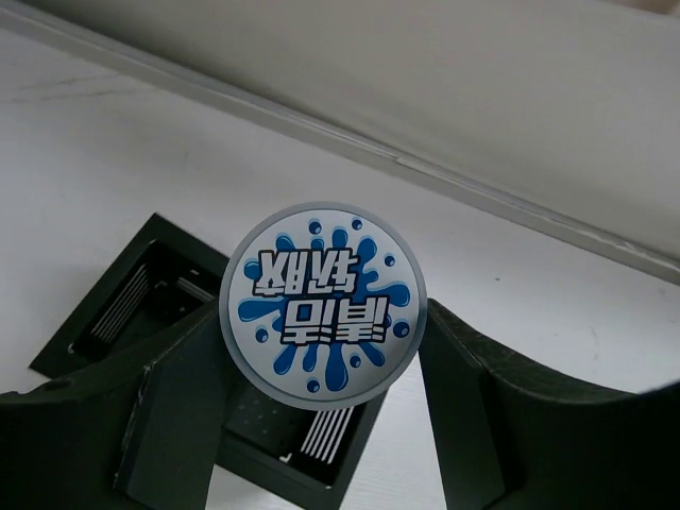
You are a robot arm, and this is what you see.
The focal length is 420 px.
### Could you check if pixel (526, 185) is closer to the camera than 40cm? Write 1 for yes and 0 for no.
0

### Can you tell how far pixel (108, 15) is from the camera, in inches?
16.9in

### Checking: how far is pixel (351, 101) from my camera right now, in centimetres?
46.7cm

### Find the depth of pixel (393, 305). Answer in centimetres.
12.7cm

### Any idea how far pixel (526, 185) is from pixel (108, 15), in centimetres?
53.0cm

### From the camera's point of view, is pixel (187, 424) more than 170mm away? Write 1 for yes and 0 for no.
0

